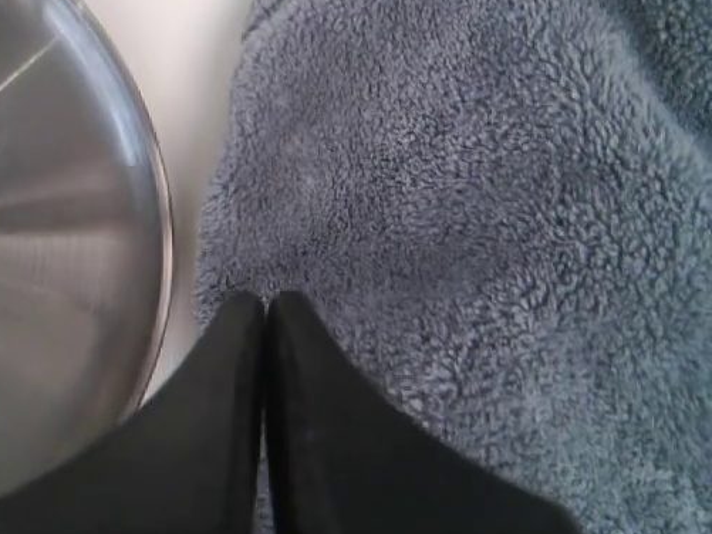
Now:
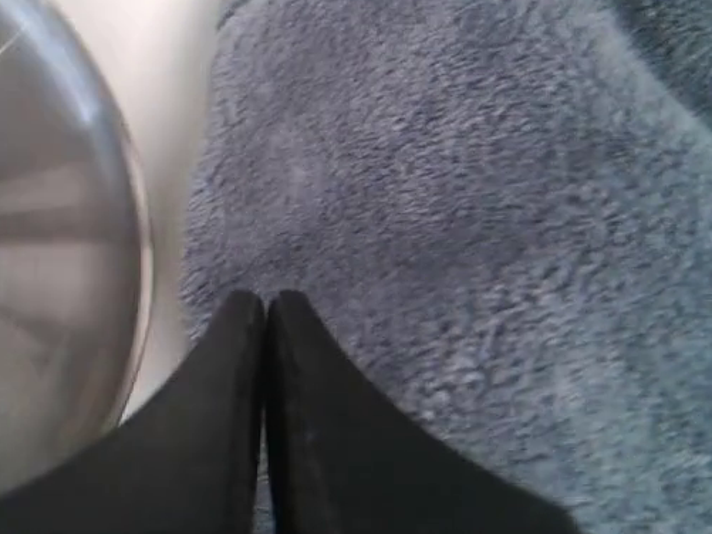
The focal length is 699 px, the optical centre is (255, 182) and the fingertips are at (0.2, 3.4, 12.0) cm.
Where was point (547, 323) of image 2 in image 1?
[520, 339]
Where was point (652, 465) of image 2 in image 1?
[615, 478]
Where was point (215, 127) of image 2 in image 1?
[232, 136]
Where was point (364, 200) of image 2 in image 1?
[369, 210]
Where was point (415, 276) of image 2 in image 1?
[407, 286]
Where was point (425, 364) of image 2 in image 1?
[404, 372]
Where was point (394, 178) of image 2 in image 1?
[399, 189]
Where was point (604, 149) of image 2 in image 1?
[596, 173]
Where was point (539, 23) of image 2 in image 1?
[550, 43]
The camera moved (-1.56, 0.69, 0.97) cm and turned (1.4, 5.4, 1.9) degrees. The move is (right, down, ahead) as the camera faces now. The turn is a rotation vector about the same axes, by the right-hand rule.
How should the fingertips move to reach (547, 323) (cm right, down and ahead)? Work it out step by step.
In image 1: (520, 339)
Lens distortion: small
Corrected for the turn = (520, 339) rotated by (-1.4, -5.4, -1.9) degrees = (453, 344)
Shift in x = 453 - 547 = -94 px
Pixels from centre = 453 - 255 = 198 px
Depth = (focal length × move right - pixels from centre × move ahead) / shift = (699 × (-1.56) - 198 × 0.97) / (-94) = (-1090.44 - 192.06) / (-94) = -1282.5 / (-94) = 13.6 cm
Right of the camera = (x - centre x) × depth / focal length = (547 - 255) × 13.6 / 699 = 5.7 cm
Down from the camera = (y - centre y) × depth / focal length = (323 - 182) × 13.6 / 699 = 2.7 cm
From the fingertips = (right, down, depth) - fingertips = (5.7, 2.7, 13.6) - (0.2, 3.4, 12.0) = (5.5, -0.7, 1.6) cm
Would closing now pinch that exact spot? no
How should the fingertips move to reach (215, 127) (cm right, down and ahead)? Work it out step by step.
In image 1: (232, 136)
Lens distortion: small
Corrected for the turn = (232, 136) rotated by (-1.4, -5.4, -1.9) degrees = (164, 155)
Shift in x = 164 - 215 = -51 px
Pixels from centre = 164 - 255 = -91 px
Depth = (focal length × move right - pixels from centre × move ahead) / shift = (699 × (-1.56) - (-91) × 0.97) / (-51) = (-1090.44 - (-88.27)) / (-51) = -1002.17 / (-51) = 19.7 cm
Right of the camera = (x - centre x) × depth / focal length = (215 - 255) × 19.7 / 699 = -1.1 cm
Down from the camera = (y - centre y) × depth / focal length = (127 - 182) × 19.7 / 699 = -1.6 cm
From the fingertips = (right, down, depth) - fingertips = (-1.1, -1.6, 19.7) - (0.2, 3.4, 12.0) = (-1.3, -5.0, 7.7) cm
Would closing now pinch that exact spot? no
